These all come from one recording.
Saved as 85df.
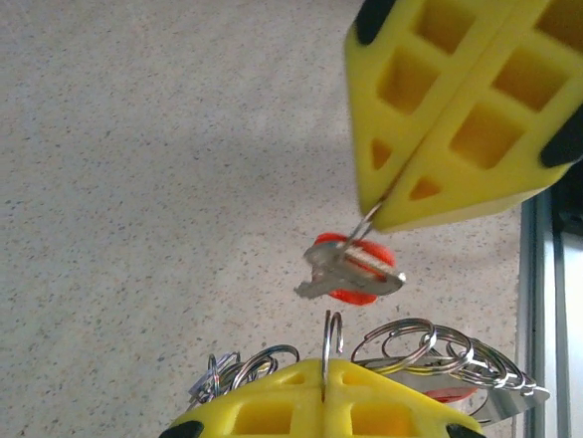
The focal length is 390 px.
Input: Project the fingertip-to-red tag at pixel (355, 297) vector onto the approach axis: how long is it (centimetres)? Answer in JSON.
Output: {"answer_cm": 2.1}
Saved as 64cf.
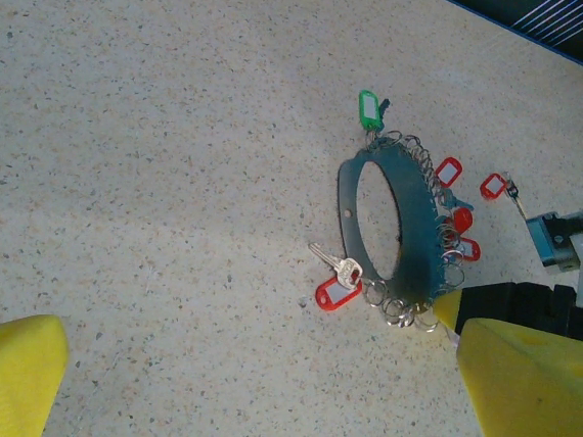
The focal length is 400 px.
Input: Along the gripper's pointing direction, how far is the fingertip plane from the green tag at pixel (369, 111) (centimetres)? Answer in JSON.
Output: {"answer_cm": 34.0}
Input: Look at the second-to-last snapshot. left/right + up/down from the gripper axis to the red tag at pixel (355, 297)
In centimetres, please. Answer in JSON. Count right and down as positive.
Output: {"right_cm": 0.9, "down_cm": -1.0}
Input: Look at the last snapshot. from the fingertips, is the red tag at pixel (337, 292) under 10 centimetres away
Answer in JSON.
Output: {"answer": false}
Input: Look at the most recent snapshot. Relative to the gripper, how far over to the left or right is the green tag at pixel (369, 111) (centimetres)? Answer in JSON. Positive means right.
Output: {"right_cm": 11.1}
